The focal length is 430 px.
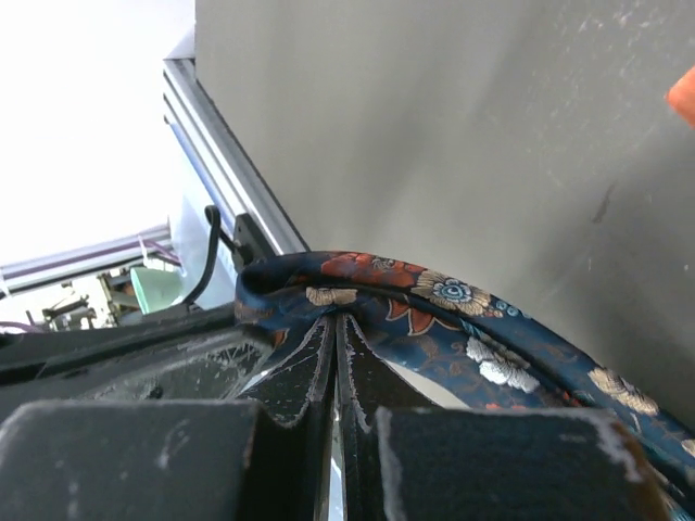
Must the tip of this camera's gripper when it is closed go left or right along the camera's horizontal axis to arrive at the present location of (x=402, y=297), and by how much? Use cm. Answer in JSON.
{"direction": "right", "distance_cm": 2.1}

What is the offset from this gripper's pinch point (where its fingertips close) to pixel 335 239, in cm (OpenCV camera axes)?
(-0.4, -3.6, 12.3)

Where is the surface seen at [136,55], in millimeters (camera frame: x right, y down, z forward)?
(-218, -215, 435)

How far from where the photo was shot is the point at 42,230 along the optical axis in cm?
55.0

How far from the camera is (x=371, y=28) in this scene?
7.52 inches

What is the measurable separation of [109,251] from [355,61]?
1.830 ft

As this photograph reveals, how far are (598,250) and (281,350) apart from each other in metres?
0.11

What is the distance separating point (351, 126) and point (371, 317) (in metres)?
0.13

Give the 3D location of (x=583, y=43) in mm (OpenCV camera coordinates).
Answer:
(70, -65, 124)

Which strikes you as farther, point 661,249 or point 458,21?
point 458,21

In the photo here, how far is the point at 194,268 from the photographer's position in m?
0.61

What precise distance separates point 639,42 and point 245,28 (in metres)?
0.25

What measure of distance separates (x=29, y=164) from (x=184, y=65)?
8.18 inches

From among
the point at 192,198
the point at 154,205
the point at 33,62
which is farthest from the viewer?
the point at 154,205

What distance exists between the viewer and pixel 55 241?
576 millimetres

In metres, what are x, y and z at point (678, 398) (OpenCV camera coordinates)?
(0.104, 0.042, 0.132)

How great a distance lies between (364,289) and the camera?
5.19 inches

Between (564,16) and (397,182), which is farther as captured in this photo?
(397,182)

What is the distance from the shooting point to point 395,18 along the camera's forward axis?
0.18 metres

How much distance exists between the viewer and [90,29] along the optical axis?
0.39m

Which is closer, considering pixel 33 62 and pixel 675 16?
pixel 675 16

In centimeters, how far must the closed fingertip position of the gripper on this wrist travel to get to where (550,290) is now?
8.0

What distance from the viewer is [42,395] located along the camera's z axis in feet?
0.38

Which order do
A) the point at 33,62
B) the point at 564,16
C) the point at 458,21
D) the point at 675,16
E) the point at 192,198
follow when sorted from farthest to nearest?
the point at 192,198 → the point at 33,62 → the point at 458,21 → the point at 564,16 → the point at 675,16

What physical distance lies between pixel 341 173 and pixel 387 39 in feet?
0.26

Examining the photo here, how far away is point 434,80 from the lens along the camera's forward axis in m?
0.17

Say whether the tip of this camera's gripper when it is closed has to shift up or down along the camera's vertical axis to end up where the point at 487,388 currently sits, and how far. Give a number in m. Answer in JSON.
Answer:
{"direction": "down", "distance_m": 0.018}
